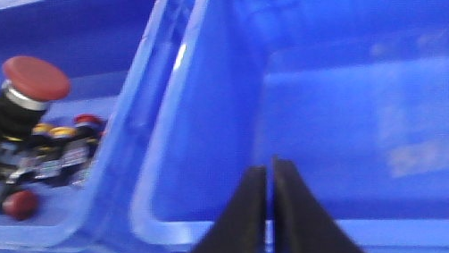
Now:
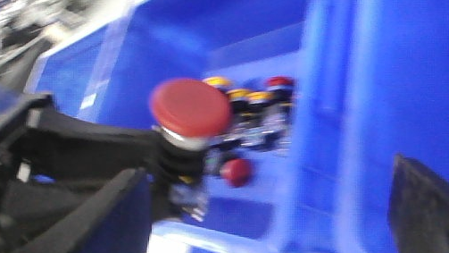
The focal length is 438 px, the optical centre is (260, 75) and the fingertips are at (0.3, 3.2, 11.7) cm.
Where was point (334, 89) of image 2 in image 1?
[146, 112]
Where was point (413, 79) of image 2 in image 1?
[209, 111]
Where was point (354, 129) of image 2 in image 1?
[160, 133]
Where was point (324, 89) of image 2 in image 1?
[138, 111]
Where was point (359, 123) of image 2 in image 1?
[164, 130]
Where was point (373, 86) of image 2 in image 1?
[180, 106]
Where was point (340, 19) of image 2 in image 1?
[162, 60]
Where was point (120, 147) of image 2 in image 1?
out of view
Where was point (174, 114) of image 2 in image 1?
[22, 74]
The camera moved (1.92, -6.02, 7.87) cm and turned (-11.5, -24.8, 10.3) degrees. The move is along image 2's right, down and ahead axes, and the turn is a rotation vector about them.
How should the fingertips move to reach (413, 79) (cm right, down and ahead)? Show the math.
In image 1: (209, 111)
Lens distortion: small
With the camera's turn undone = (209, 111) rotated by (11.5, 24.8, -10.3) degrees = (403, 12)
Parallax in y = 12 − 79 = -67 px
Pixels from centre = 12 − 75 = -63 px
Depth = (focal length × move down − pixels from centre × move ahead) / parallax = (438 × (-6.02) − (-63) × 7.87) / (-67) = (-2636.76 − (-495.81)) / (-67) = -2140.95 / (-67) = 32.0 cm
Right of the camera = (x − centre x) × depth / focal length = (413 − 260) × 32.0 / 438 = 11.2 cm
Down from the camera = (y − centre y) × depth / focal length = (79 − 75) × 32.0 / 438 = 0.3 cm
From the fingertips = (right, down, depth) − fingertips = (11.2, 0.3, 32.0) − (0.3, 3.2, 11.7) = (10.9, -2.9, 20.3) cm
Would the fingertips close on that exact spot? no
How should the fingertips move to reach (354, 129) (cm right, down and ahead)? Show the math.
In image 1: (160, 133)
Lens distortion: small
With the camera's turn undone = (160, 133) rotated by (11.5, 24.8, -10.3) degrees = (356, 43)
Parallax in y = 43 − 129 = -86 px
Pixels from centre = 43 − 75 = -32 px
Depth = (focal length × move down − pixels from centre × move ahead) / parallax = (438 × (-6.02) − (-32) × 7.87) / (-86) = (-2636.76 − (-251.84)) / (-86) = -2384.92 / (-86) = 27.7 cm
Right of the camera = (x − centre x) × depth / focal length = (354 − 260) × 27.7 / 438 = 5.9 cm
Down from the camera = (y − centre y) × depth / focal length = (129 − 75) × 27.7 / 438 = 3.4 cm
From the fingertips = (right, down, depth) − fingertips = (5.9, 3.4, 27.7) − (0.3, 3.2, 11.7) = (5.6, 0.2, 16.0) cm
Would the fingertips close on that exact spot? no
